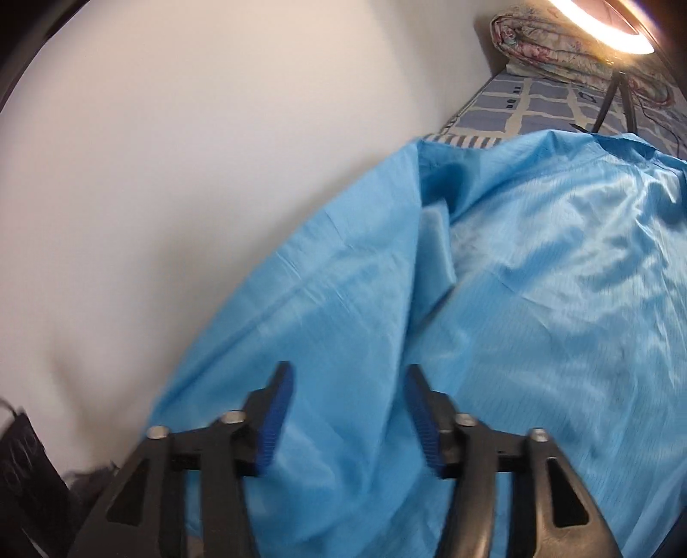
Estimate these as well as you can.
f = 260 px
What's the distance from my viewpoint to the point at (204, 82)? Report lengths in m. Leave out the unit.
0.212
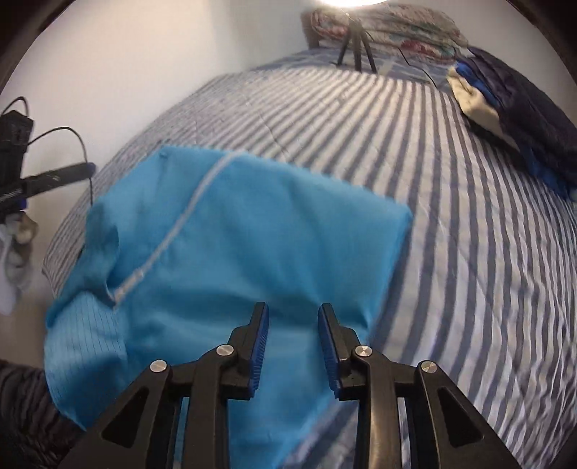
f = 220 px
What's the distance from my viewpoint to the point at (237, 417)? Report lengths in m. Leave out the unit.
0.095
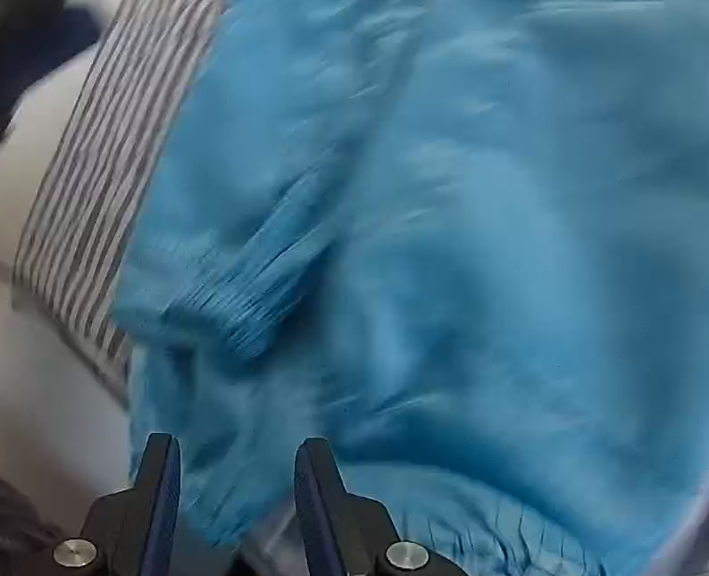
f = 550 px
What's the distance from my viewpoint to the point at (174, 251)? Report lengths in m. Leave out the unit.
0.237
